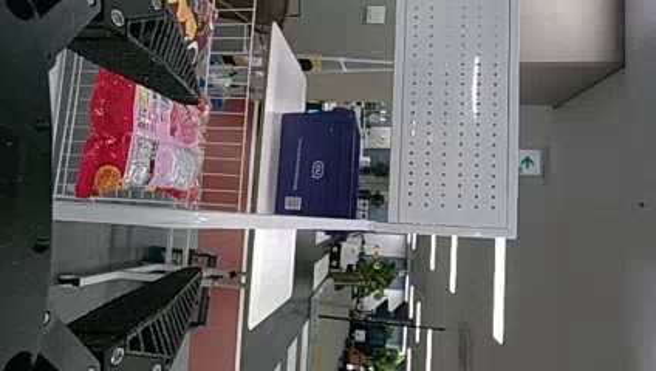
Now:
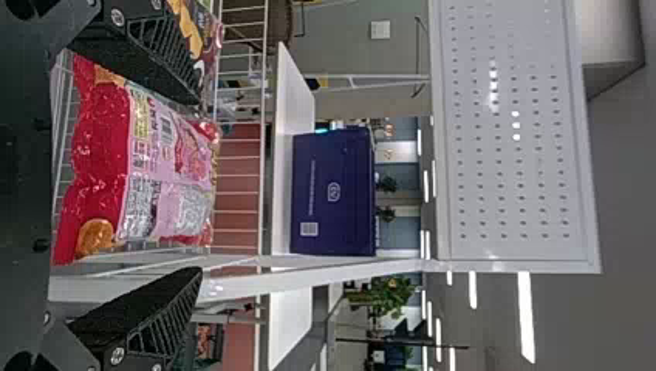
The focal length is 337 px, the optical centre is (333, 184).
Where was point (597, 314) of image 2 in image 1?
[561, 299]
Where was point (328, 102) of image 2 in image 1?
[319, 84]
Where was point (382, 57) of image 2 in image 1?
[376, 42]
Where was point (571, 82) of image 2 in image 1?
[510, 80]
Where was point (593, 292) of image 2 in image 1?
[559, 279]
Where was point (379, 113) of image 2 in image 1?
[372, 97]
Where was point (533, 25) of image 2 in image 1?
[483, 28]
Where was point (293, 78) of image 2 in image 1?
[285, 59]
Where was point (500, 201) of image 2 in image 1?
[442, 177]
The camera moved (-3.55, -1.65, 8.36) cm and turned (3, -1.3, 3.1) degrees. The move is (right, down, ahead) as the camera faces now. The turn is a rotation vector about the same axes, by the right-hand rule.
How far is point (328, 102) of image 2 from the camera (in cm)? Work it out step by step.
Match in image 1: (319, 84)
Lens distortion: small
Without the rotation = (319, 84) rotated by (-3, 1.3, -3.1) degrees = (322, 104)
Shift in x = 322 - 328 = -6 px, too small to triangulate
Estimated depth ~ 252.1 cm
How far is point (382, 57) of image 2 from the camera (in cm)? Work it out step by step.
Match in image 1: (376, 42)
Lens distortion: small
Without the rotation = (376, 42) rotated by (-3, 1.3, -3.1) degrees = (376, 60)
Shift in x = 376 - 382 = -6 px, too small to triangulate
Estimated depth ~ 225.0 cm
